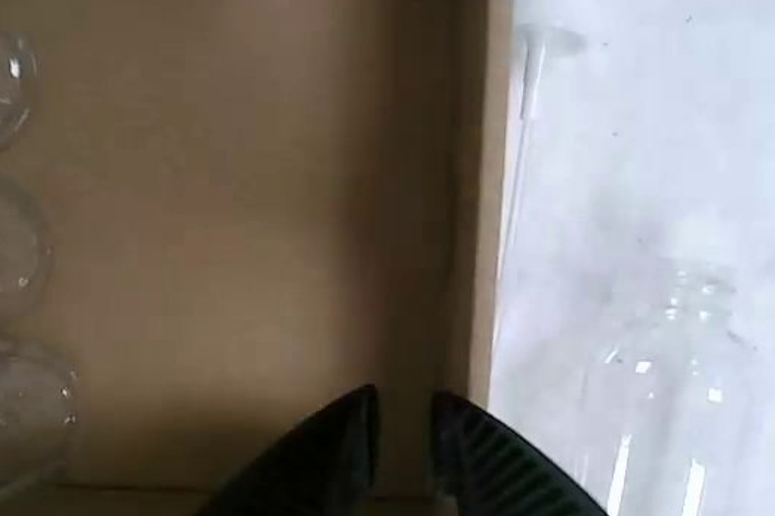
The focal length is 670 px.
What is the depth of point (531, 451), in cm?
11.9
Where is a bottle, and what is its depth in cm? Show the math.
Location: (664, 399)
Opposite edges: (586, 419), (744, 443)
Span in pixels = sqrt((744 - 586)^2 + (443 - 419)^2) = 160 px
Actual span: about 4.5 cm
Depth = focal length * actual span / span in pixels = 670 * 4.5 / 160 = 18.8 cm
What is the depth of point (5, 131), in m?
0.168
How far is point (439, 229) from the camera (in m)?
0.174
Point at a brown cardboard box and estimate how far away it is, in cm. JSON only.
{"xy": [260, 165], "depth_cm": 17.3}
